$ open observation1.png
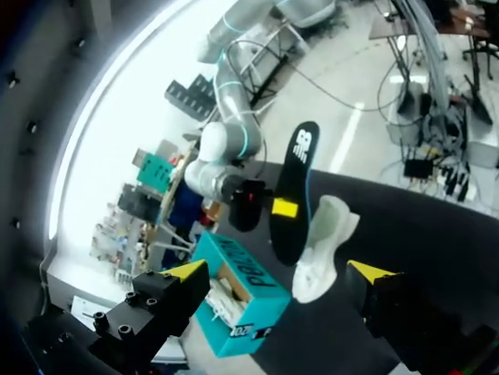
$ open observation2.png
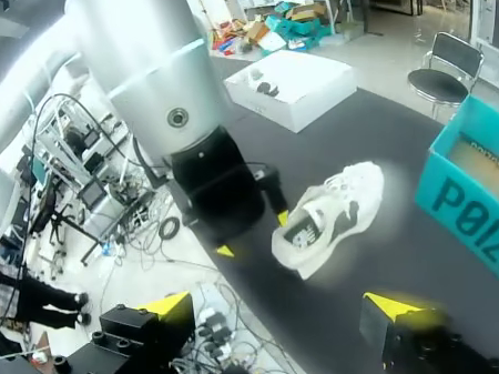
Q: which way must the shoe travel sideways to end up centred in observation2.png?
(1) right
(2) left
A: (2)
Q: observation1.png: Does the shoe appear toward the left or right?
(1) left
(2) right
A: (2)
